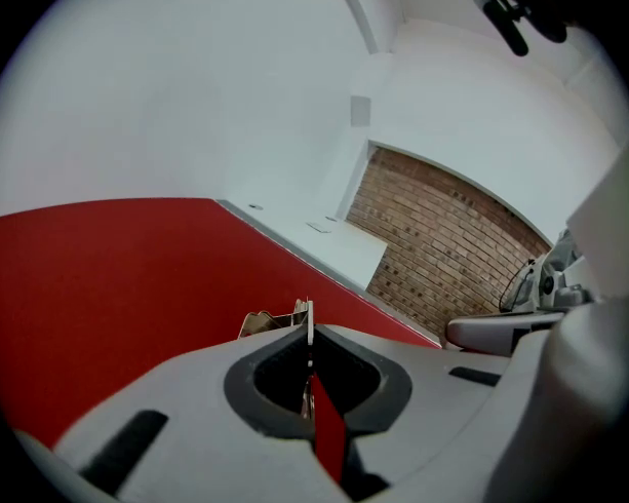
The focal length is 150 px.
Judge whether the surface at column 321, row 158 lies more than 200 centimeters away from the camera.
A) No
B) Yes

A)

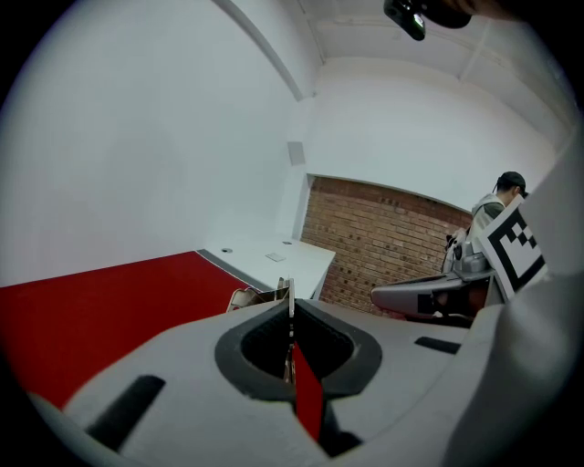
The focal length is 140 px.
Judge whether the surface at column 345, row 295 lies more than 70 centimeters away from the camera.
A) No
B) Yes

B)

